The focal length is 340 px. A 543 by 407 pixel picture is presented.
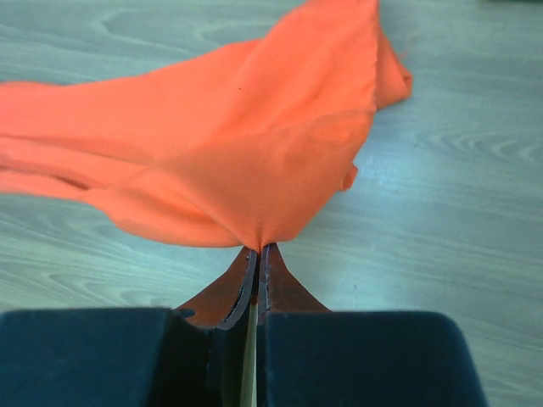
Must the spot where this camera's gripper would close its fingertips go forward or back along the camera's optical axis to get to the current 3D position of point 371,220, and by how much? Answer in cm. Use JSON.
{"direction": "forward", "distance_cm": 16.3}

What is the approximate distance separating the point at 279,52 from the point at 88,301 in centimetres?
32.9

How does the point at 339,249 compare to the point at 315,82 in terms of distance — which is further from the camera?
the point at 339,249

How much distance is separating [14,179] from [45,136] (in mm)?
57

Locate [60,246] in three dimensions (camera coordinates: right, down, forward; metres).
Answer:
(-0.237, 0.045, 0.371)

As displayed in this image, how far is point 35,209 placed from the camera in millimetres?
373

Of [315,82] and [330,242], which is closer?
[315,82]

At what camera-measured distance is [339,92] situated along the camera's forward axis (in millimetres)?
272

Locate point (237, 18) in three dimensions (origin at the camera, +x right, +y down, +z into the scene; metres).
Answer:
(-0.034, -0.180, 0.319)

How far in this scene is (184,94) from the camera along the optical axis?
0.32 metres

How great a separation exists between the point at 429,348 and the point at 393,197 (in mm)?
293

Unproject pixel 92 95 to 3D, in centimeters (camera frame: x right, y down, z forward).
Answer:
(-18.3, -11.2, 33.7)

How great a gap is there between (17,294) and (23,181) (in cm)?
13.9

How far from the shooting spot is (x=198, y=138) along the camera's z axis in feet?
1.04

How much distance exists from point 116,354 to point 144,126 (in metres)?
0.33

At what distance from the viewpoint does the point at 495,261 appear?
0.30 meters

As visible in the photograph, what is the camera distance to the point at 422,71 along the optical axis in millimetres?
295

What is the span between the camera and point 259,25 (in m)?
0.32

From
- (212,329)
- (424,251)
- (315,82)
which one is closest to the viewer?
(212,329)

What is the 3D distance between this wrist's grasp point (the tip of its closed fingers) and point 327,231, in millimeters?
180

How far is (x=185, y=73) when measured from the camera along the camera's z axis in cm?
32.3

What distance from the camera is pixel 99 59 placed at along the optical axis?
34.5 cm

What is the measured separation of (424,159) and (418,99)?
0.05 meters

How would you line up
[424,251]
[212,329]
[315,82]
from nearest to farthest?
[212,329] → [315,82] → [424,251]

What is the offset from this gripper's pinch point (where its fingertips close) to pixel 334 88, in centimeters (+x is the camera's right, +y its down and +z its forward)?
(5.6, -11.5, 12.5)

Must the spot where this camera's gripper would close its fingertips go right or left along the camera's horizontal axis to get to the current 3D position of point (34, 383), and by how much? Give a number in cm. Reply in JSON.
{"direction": "left", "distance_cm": 1.6}
